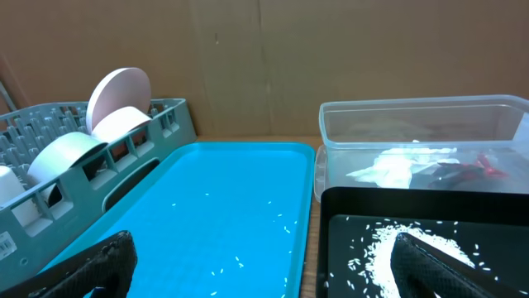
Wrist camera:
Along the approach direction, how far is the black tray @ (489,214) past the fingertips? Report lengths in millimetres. 189 millimetres.
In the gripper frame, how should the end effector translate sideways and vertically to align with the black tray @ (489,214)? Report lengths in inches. Right 10.8 inches, down 5.3 inches.
